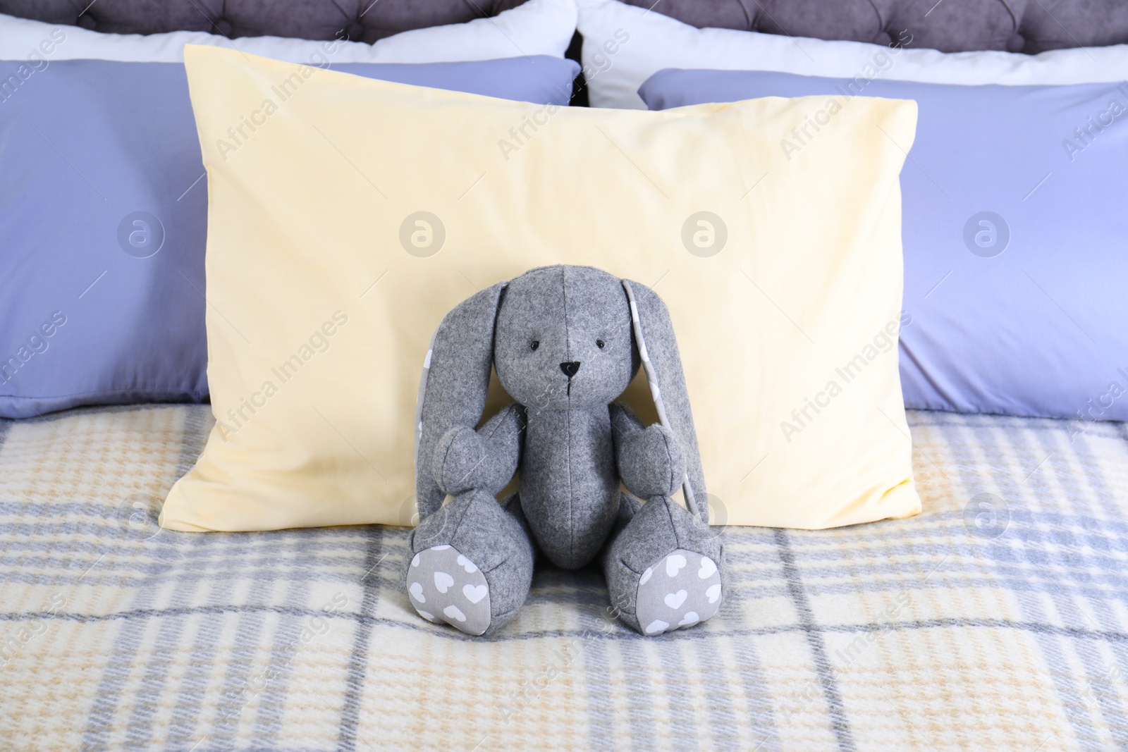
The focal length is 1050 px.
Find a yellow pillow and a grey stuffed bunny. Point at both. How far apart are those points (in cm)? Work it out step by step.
Yellow pillow: pixel (505, 210), depth ≈ 100.0 cm
Grey stuffed bunny: pixel (558, 456), depth ≈ 92.0 cm
Gap across the image ≈ 23.3 cm
Depth gap = 100.0 - 92.0 = 8.0 cm
Straight-line distance = √(gap across the image² + depth gap²) = √(23.3² + 8.0²) = 24.6 cm
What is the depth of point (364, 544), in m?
1.015
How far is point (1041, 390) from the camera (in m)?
1.179
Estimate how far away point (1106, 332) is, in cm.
114.5
